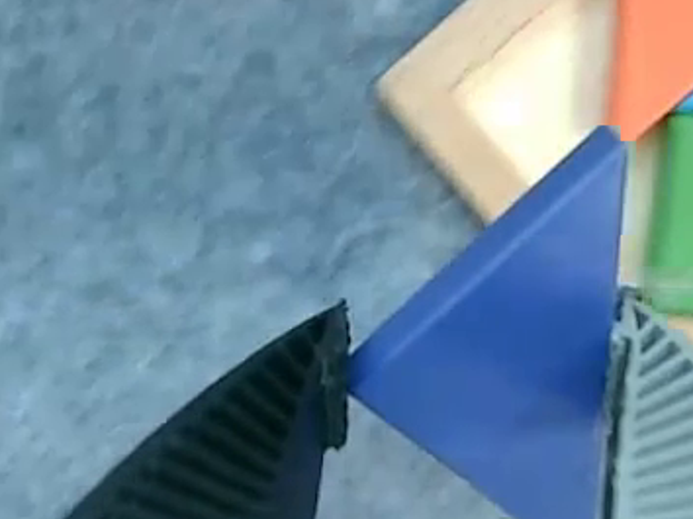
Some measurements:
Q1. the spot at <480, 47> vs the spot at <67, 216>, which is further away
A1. the spot at <67, 216>

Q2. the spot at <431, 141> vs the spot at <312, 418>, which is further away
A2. the spot at <431, 141>

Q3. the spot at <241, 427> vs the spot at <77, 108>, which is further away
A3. the spot at <77, 108>

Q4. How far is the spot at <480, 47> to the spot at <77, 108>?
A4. 7.4 centimeters

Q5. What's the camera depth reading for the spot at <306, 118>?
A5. 16.1 centimeters

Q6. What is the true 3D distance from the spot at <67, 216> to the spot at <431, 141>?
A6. 7.1 centimeters

